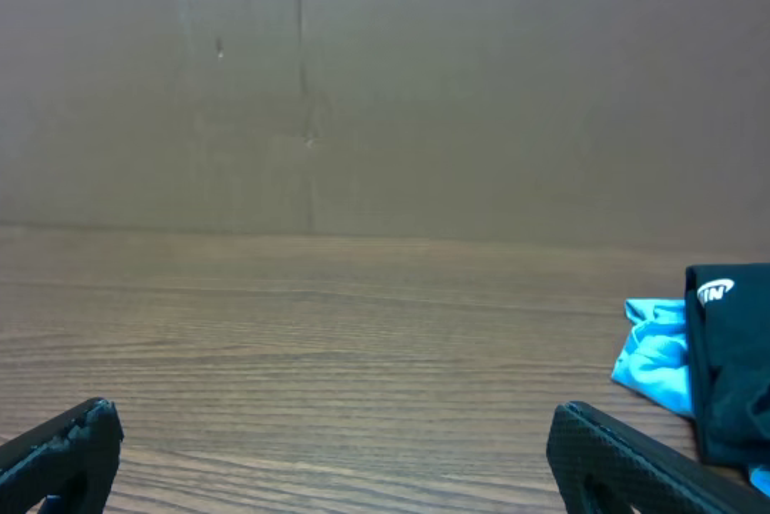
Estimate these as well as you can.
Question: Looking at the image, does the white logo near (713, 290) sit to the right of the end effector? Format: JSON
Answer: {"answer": true}

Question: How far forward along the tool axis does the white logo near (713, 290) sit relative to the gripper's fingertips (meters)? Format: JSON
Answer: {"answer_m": 0.24}

